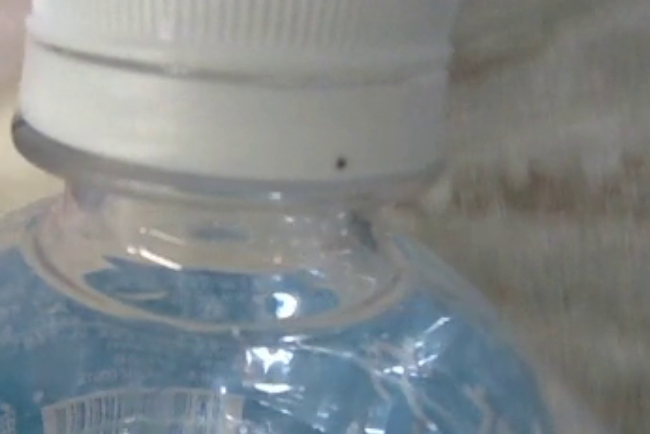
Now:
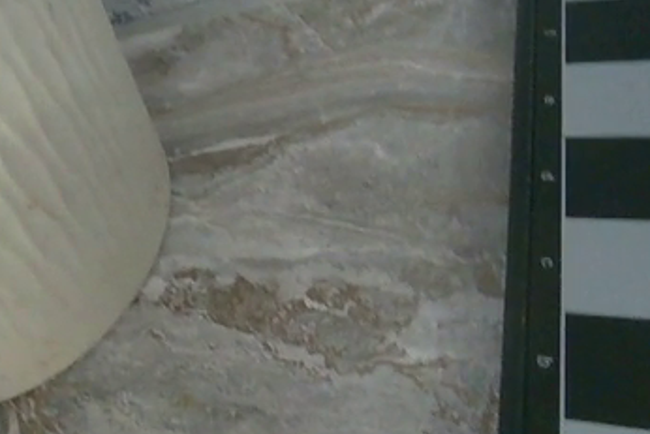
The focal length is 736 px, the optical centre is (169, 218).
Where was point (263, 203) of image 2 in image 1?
[544, 92]
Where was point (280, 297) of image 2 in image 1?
[588, 178]
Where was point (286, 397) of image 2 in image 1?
[621, 273]
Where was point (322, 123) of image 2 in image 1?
[593, 2]
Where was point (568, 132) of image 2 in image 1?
out of view
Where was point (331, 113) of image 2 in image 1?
out of view
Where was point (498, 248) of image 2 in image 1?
out of view
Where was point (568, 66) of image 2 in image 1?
out of view
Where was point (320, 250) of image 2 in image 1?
[624, 124]
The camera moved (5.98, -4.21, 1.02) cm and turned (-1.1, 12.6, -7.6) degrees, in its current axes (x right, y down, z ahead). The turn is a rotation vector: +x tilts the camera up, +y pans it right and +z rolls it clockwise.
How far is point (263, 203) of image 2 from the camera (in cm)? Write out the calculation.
Same point in image 1: (544, 92)
Lens distortion: small
Without the rotation = (544, 92) rotated by (1.1, -12.6, 7.6) degrees = (372, 125)
Disparity in x = 372 - 263 = 109 px
Pixels from centre = 372 - 169 = 203 px
Depth = (focal length * move right - pixels from centre * move ahead) / disparity = (736 * 5.98 - 203 * 1.02) / 109 = (4401.28 - 207.06) / 109 = 4194.22 / 109 = 38.5 cm
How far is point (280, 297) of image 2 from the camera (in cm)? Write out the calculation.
Same point in image 1: (588, 178)
Lens distortion: small
Without the rotation = (588, 178) rotated by (1.1, -12.6, 7.6) degrees = (398, 209)
Disparity in x = 398 - 280 = 118 px
Pixels from centre = 398 - 169 = 229 px
Depth = (focal length * move right - pixels from centre * move ahead) / disparity = (736 * 5.98 - 229 * 1.02) / 118 = (4401.28 - 233.58) / 118 = 4167.7 / 118 = 35.3 cm
